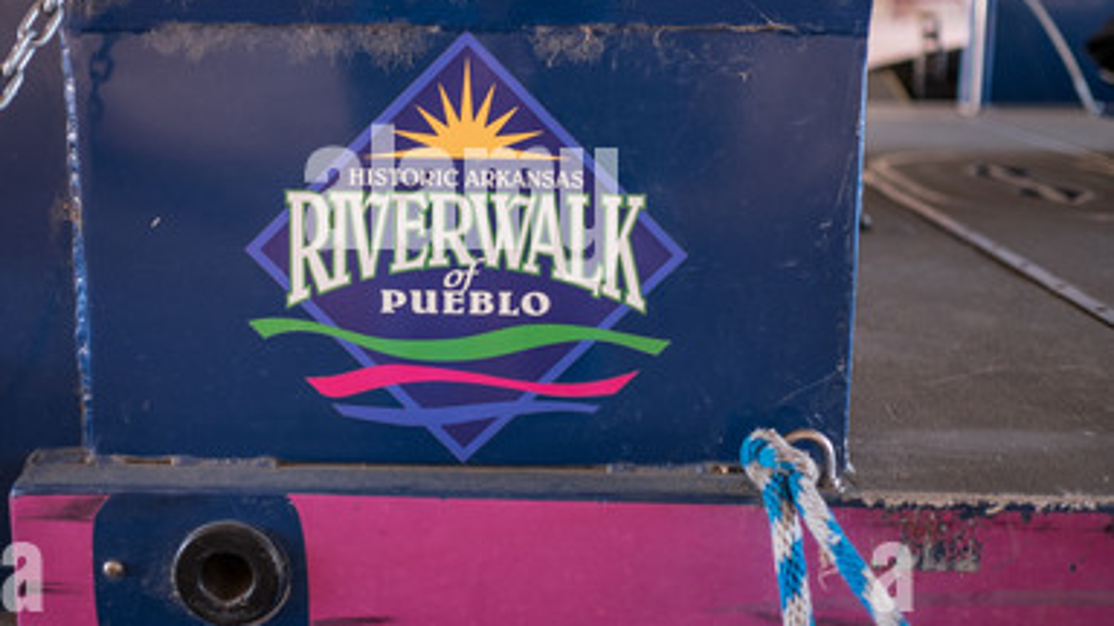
Input: Now find how far the logo decal near (465, 262) is from the yellow starburst near (468, 131). A rough figure will do. Say it as you would aloud.
Output: Three inches
Input: Give the true size of the pink wave graphic near (456, 378) along its longest axis. A rough figure will do. Say it as you would aloud.
Output: Eight inches
Input: will need to grip the logo decal, how wide is it
A rough figure will do. Say it as you would aloud.
Output: Ten inches
Input: Along whichever side is longest, how long is the green wave graphic near (468, 343)? A rough figure will do. Say it as you would aloud.
Output: Ten inches
